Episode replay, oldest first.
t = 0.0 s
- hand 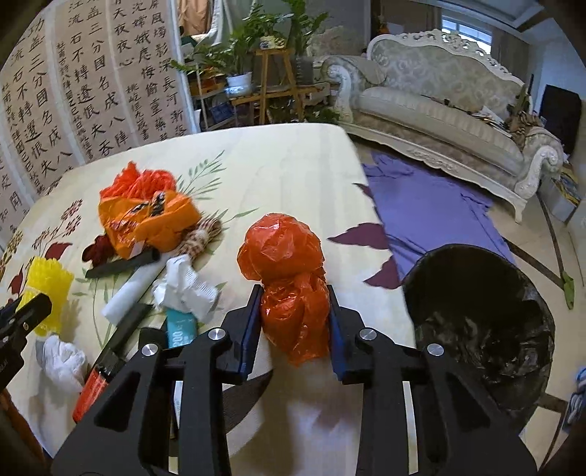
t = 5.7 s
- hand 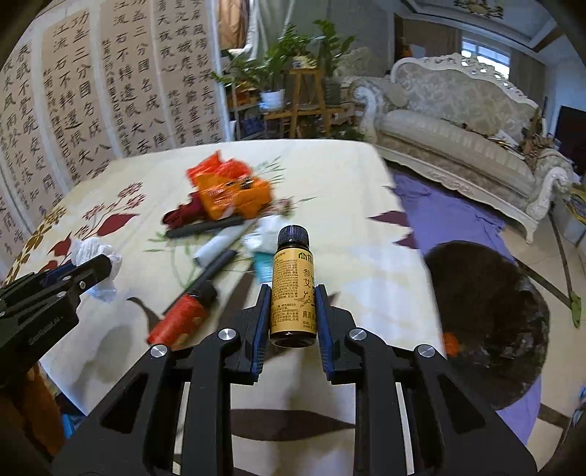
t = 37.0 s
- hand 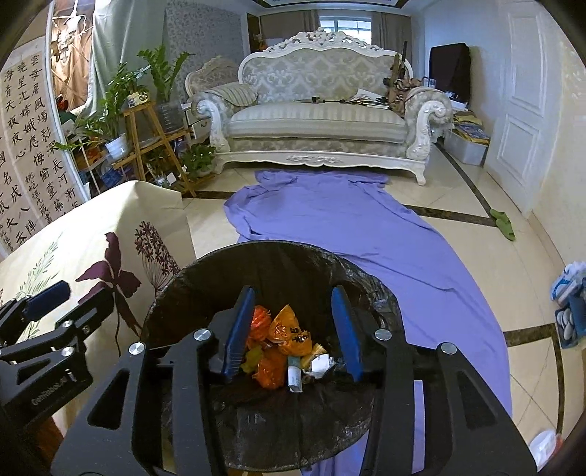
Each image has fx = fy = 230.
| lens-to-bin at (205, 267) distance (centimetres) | 28.2 |
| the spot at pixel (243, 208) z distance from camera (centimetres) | 133.6 |
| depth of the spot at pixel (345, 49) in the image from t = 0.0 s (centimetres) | 250.0 |
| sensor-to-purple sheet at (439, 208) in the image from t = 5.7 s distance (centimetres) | 124.2 |
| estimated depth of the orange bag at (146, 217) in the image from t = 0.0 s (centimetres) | 15.1 |
